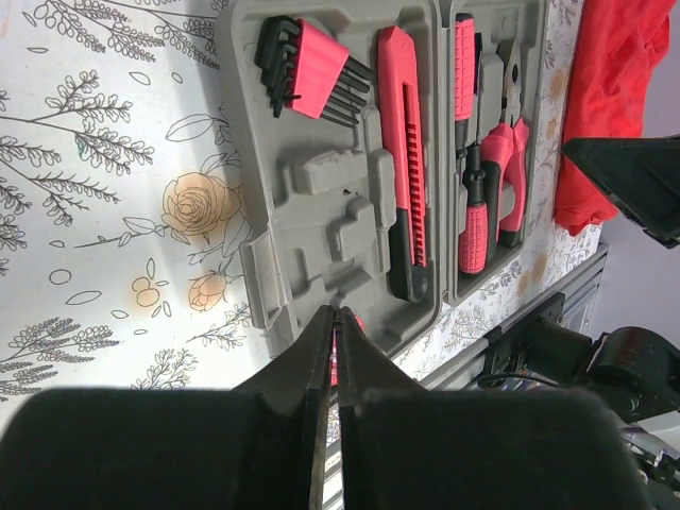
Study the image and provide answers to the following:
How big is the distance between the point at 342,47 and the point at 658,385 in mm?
411

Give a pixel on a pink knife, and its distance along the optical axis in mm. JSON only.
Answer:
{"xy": [402, 159], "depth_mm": 225}

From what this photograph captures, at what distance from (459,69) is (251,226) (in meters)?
0.147

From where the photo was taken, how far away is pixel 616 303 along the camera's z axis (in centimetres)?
71.1

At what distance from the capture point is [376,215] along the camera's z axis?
23.0cm

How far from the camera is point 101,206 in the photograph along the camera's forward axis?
0.145 metres

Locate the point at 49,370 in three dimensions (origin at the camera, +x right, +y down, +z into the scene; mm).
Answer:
(-106, 40, 147)

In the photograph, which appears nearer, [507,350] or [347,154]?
[347,154]

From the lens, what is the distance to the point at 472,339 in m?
0.401

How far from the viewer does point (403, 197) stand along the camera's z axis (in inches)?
9.22

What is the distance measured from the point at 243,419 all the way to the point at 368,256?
21.1 cm

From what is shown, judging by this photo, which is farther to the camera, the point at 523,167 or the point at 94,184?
the point at 523,167

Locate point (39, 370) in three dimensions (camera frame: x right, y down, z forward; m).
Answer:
(-0.108, 0.039, 0.145)

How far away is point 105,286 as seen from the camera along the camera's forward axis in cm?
15.3

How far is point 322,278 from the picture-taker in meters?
0.218

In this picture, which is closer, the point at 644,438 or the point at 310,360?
the point at 310,360

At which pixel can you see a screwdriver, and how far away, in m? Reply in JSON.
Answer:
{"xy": [473, 218], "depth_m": 0.295}

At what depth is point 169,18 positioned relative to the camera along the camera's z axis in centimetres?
14.4

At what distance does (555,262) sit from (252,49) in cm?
47.6
